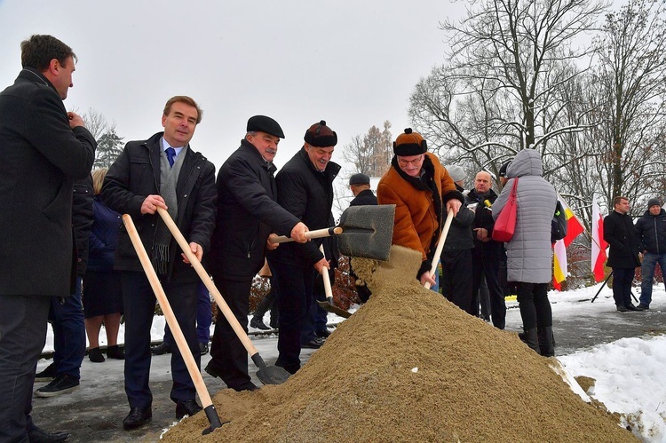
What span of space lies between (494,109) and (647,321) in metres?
18.3

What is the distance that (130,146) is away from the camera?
11.2 ft

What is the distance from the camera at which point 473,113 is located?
24.2 m

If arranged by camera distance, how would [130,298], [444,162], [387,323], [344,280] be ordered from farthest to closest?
[444,162]
[344,280]
[130,298]
[387,323]

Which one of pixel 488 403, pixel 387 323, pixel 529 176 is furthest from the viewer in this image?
pixel 529 176

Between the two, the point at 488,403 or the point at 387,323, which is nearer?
the point at 488,403

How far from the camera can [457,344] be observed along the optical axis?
8.20 feet

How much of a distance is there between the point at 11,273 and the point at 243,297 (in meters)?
1.54

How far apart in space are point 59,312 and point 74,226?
72cm

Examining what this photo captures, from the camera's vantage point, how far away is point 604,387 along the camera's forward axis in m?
3.33

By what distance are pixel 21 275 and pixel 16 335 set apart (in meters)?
0.30

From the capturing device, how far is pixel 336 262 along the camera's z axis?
506cm

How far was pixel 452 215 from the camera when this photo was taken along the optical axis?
4.32 meters

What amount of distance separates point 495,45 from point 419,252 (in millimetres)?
18640

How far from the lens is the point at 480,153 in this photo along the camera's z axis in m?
24.8

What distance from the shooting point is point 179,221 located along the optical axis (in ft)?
11.0

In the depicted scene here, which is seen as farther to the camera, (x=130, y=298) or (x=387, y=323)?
(x=130, y=298)

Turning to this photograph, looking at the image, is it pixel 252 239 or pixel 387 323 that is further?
pixel 252 239

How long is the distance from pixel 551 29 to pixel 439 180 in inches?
721

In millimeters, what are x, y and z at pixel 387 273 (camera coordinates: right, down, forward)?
(358, 344, 3262)

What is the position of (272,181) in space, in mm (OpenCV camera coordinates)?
(-487, -320, 3979)

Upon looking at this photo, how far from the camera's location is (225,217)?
146 inches

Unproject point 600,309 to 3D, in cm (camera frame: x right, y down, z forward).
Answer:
(500, 164, 929)
